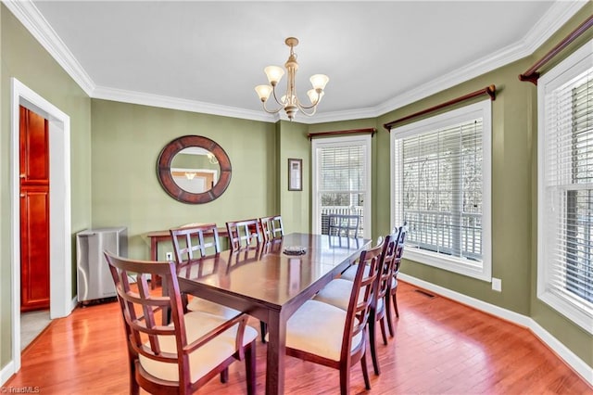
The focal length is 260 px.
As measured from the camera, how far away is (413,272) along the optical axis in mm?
3652

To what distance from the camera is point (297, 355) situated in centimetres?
146

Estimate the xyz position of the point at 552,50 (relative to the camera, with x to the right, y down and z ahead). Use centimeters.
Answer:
(193, -111, 199)

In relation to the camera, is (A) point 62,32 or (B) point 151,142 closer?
(A) point 62,32

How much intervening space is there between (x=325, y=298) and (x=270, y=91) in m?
1.79

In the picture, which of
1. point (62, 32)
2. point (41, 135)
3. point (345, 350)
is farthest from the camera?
point (41, 135)

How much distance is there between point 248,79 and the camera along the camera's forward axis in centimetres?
316

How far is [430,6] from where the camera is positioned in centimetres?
195

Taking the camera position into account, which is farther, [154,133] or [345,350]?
[154,133]

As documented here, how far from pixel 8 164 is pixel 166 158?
6.55ft

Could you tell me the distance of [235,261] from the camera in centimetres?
203

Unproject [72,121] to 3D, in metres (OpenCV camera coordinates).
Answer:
(-2.42, -0.83, 2.86)

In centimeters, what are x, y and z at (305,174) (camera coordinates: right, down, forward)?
(15, -40, 461)

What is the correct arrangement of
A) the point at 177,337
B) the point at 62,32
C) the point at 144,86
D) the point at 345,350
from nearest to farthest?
the point at 177,337 → the point at 345,350 → the point at 62,32 → the point at 144,86

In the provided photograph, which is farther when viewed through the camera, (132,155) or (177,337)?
(132,155)

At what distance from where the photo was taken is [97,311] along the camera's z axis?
2.83 meters

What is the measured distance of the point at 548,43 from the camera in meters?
2.19

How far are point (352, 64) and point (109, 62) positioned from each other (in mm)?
2546

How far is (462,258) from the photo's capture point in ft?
10.1

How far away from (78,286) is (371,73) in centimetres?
401

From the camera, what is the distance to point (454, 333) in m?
2.37

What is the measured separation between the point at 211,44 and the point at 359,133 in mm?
2607

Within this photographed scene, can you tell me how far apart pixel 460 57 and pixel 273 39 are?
6.17ft
